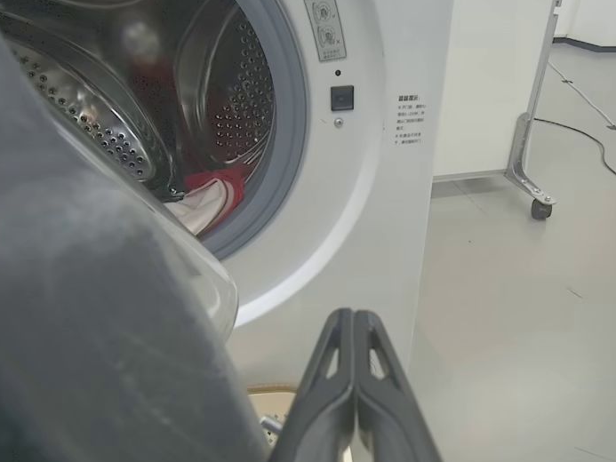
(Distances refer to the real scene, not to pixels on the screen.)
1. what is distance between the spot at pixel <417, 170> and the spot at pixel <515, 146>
790 millimeters
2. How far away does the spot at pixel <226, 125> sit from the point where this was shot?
673 millimeters
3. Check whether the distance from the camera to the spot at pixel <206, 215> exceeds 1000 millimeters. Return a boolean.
False
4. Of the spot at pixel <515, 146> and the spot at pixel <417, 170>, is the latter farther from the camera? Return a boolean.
False
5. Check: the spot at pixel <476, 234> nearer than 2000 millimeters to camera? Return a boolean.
True
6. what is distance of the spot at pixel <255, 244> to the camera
419 millimeters
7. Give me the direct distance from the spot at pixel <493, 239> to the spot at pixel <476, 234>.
48 millimeters
